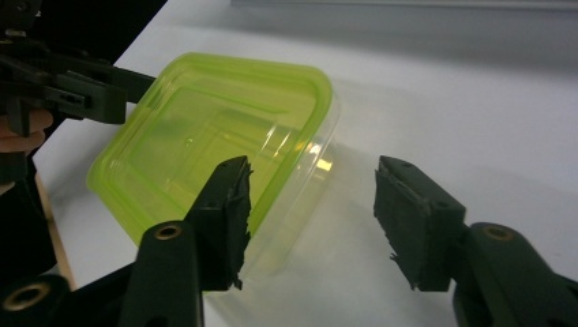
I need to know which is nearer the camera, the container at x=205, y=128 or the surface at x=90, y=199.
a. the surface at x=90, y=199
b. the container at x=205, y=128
b
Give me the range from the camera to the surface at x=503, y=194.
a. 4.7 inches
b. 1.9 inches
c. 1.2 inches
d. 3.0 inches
a
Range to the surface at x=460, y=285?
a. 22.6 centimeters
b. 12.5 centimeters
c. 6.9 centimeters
c
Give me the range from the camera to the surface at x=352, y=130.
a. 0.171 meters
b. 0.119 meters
a
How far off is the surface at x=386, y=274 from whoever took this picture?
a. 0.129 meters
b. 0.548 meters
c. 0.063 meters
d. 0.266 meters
a
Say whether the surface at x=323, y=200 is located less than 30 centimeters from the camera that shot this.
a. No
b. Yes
b
